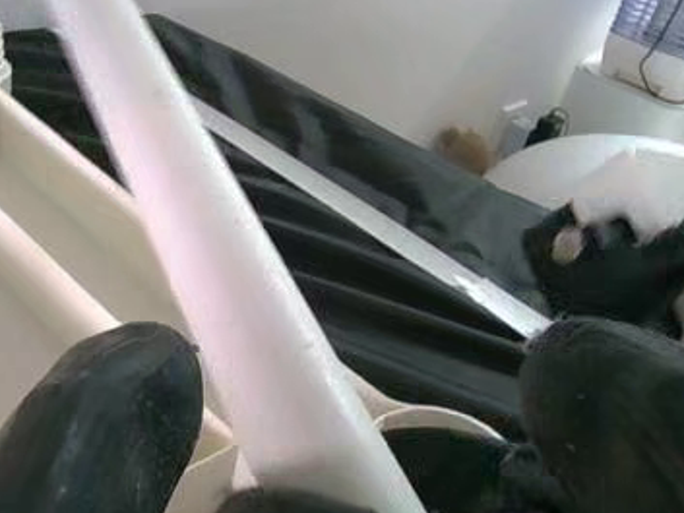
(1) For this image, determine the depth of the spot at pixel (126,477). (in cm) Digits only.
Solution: 7.0
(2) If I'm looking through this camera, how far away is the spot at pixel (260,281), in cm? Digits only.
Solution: 14.0
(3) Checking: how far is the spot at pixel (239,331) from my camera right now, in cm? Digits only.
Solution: 13.4
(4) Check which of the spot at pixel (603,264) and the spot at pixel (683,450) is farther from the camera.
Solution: spot at pixel (603,264)
